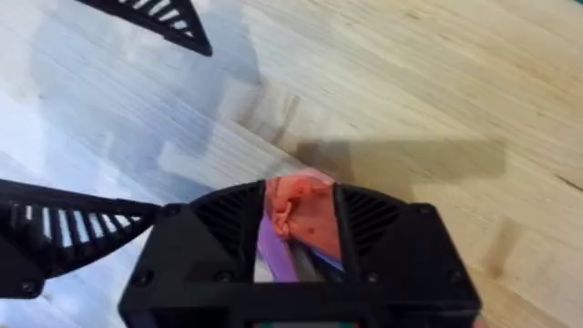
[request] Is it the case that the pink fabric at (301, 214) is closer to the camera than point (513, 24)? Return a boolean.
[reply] true
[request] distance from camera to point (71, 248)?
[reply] Somewhere near 0.163 m.
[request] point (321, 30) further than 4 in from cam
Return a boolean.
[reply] true
